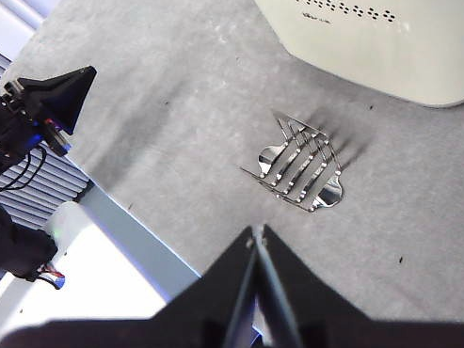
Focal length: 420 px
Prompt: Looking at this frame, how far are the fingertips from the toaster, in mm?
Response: 244 mm

